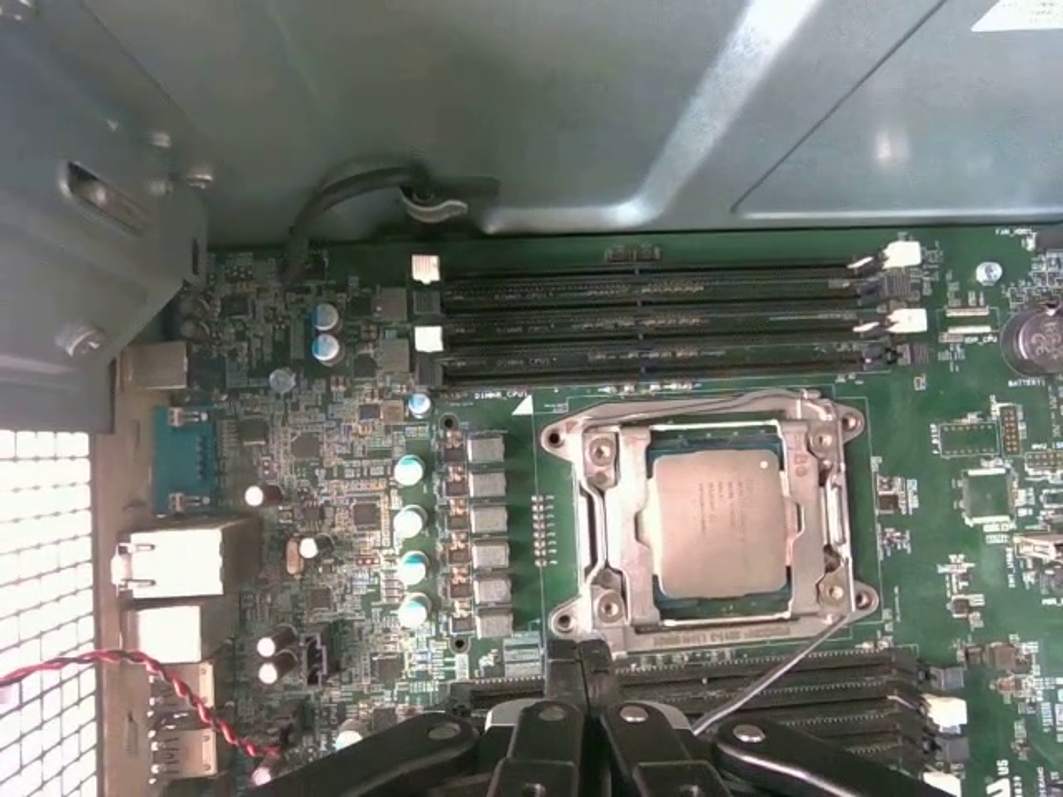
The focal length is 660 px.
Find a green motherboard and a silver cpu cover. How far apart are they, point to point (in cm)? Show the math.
Green motherboard: at (954, 460), depth ≈ 21.0 cm
Silver cpu cover: at (736, 518), depth ≈ 19.6 cm
Offset in the image plane ≈ 7.7 cm
Depth offset = 21.0 − 19.6 = 1.4 cm
Total distance = √(offset in the image plane² + depth offset²) = √(7.7² + 1.4²) = 7.8 cm
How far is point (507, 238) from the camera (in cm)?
20.6
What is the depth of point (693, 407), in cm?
20.3
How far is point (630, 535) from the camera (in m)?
0.195
